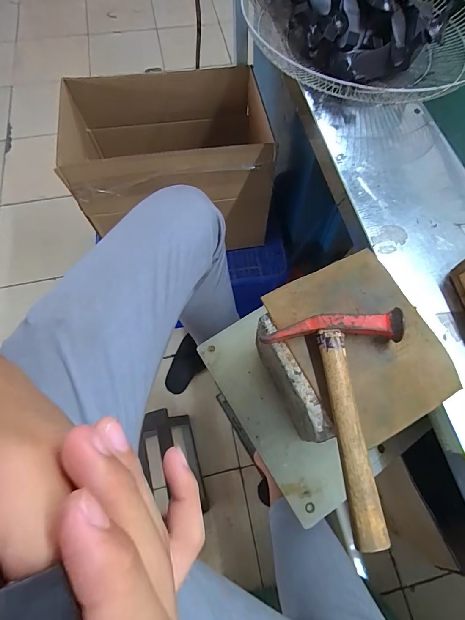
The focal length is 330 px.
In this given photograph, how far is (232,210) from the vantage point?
2.697 feet

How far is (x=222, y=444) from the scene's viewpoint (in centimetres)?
110.3

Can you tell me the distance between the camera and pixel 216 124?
3.055 feet

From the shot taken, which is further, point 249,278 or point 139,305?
point 249,278

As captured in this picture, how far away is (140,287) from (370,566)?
3.656 ft

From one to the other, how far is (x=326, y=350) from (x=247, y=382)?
7.49 inches

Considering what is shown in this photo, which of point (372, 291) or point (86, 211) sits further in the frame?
point (86, 211)

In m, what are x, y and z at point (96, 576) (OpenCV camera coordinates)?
(-0.033, 0.065, 0.088)

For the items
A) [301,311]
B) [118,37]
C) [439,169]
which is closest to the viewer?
[301,311]

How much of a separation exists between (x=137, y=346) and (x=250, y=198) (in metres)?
0.51

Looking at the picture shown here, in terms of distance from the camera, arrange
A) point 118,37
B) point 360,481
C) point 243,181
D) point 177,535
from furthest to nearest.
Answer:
point 118,37 → point 243,181 → point 360,481 → point 177,535

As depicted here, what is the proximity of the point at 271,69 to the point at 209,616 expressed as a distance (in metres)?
1.01

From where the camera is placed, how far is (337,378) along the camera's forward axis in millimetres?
327

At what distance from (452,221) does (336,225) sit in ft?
1.45

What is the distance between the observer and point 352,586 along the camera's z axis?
0.44 m

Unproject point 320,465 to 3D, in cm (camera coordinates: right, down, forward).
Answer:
(11.9, 20.6, 45.0)

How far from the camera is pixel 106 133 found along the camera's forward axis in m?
0.90

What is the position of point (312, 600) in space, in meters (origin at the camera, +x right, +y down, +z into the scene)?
(0.103, 0.366, 0.438)

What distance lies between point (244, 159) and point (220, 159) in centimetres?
5.2

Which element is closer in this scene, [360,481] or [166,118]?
[360,481]

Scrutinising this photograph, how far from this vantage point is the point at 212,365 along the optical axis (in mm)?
508

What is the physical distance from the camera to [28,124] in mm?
1577

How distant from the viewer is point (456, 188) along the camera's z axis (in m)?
0.47
